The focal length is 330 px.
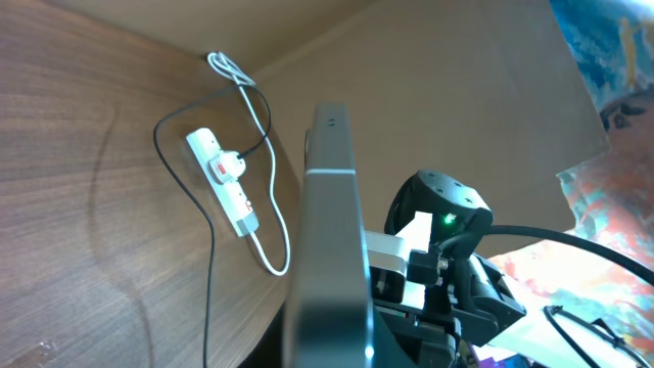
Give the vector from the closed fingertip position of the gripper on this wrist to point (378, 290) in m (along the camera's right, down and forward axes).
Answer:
(0.032, 0.031, 0.105)

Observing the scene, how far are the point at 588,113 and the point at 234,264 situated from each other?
912mm

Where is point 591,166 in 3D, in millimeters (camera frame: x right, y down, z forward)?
(1780, -127, 2213)

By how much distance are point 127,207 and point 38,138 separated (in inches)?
4.40

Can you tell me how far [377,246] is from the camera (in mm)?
184

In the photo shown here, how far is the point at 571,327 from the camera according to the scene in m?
0.325

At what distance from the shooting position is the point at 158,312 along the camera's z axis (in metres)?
0.379

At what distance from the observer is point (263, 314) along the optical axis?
2.89 inches

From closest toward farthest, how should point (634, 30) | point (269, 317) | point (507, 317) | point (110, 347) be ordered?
point (269, 317), point (507, 317), point (110, 347), point (634, 30)

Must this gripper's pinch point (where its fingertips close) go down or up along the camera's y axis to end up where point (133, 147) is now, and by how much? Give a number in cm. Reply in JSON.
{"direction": "up", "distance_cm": 8.4}

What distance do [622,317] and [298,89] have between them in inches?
112.54

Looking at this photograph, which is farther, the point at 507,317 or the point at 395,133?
the point at 395,133

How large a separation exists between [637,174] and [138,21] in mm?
2864

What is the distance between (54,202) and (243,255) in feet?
0.990

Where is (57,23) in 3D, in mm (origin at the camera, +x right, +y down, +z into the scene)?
(-344, -207, 418)

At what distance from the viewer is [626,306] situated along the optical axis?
231.3 centimetres

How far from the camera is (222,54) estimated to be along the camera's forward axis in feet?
2.558

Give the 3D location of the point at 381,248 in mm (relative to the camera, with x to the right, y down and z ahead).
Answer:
(30, 35, 183)

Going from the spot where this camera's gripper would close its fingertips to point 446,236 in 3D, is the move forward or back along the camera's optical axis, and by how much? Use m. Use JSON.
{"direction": "forward", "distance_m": 0.167}

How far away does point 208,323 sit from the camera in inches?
17.39

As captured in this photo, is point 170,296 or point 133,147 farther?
point 133,147

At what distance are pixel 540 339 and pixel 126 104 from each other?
1.905ft

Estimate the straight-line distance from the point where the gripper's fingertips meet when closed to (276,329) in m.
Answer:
0.021

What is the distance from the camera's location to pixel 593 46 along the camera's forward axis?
2.072 metres

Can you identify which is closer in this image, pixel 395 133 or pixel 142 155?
pixel 142 155

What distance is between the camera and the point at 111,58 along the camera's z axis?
47.9 centimetres

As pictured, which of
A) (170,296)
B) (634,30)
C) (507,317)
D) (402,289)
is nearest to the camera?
(402,289)
